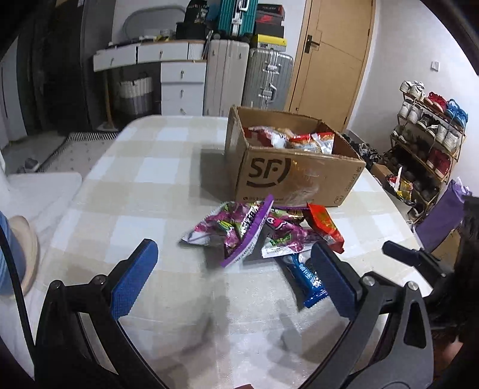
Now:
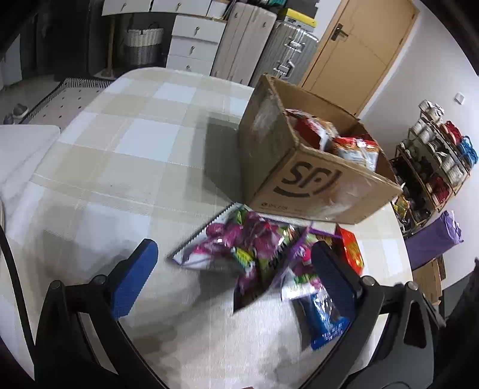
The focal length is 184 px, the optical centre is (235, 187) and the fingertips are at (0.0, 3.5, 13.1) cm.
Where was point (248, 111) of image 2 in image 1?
[227, 137]
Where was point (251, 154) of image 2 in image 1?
[231, 166]
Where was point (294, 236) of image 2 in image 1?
[259, 207]
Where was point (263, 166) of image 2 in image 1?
[236, 169]
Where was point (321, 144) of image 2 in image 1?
[276, 145]
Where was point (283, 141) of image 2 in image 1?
[242, 148]
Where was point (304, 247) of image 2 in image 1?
[274, 217]
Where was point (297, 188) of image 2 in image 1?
[263, 179]
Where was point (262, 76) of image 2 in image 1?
[230, 109]
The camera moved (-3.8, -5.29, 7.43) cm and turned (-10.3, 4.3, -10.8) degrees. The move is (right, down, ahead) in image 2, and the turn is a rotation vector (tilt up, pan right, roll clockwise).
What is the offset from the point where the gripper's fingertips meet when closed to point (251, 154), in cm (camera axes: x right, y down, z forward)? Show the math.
Same point in image 1: (231, 166)
Lens distortion: small
Without the rotation = (231, 166) rotated by (10.3, -4.3, 10.8) degrees = (224, 130)
Disparity in x = 224 − 251 = -27 px
Pixels from centre = 224 − 235 = -11 px
Depth = (focal length × move right − pixels from centre × move ahead) / disparity = (184 × (-3.8) − (-11) × 7.43) / (-27) = (-699.2 − (-81.73)) / (-27) = -617.47 / (-27) = 22.9 cm
Right of the camera = (x − centre x) × depth / focal length = (251 − 235) × 22.9 / 184 = 2.0 cm
Down from the camera = (y − centre y) × depth / focal length = (154 − 187) × 22.9 / 184 = -4.1 cm
From the fingertips = (right, down, depth) − fingertips = (2.0, -4.1, 22.9) − (0.0, 3.5, 13.1) = (2.0, -7.6, 9.8) cm
Is that point where the fingertips would close? no
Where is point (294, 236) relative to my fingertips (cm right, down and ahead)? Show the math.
Same point in image 1: (259, 207)
Lens distortion: small
Without the rotation = (259, 207) rotated by (10.3, -4.3, 10.8) degrees = (244, 177)
Disparity in y = 177 − 236 = -59 px
Pixels from centre = 177 − 187 = -10 px
Depth = (focal length × move down − pixels from centre × move ahead) / disparity = (184 × (-5.29) − (-10) × 7.43) / (-59) = (-973.36 − (-74.3)) / (-59) = -899.06 / (-59) = 15.2 cm
Right of the camera ≈ 5.1 cm
Down from the camera ≈ 4.3 cm
From the fingertips = (right, down, depth) − fingertips = (5.1, 4.3, 15.2) − (0.0, 3.5, 13.1) = (5.1, 0.8, 2.1) cm
Is that point where the fingertips would close? no
